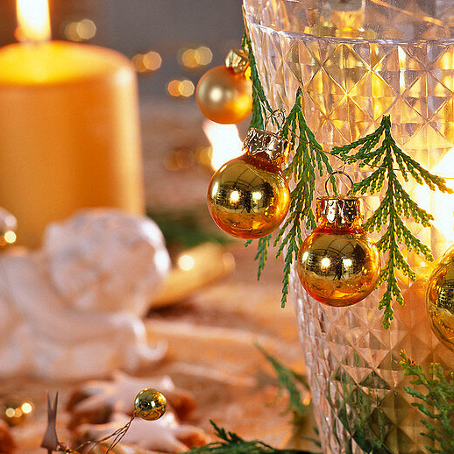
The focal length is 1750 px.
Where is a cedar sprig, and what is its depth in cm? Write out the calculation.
Location: (392, 205)
Endpoints: (380, 121), (388, 325)
Size in the image = sqrt((388 - 380)**2 + (325 - 121)**2) = 204 px
Real size ~ 5.0 cm
Distance from the camera = focal length * real size / size in the image = 1750 * 5.0 / 204 = 42.9 cm
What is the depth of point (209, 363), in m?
0.599
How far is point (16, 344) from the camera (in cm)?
57.8
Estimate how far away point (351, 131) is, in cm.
43.2
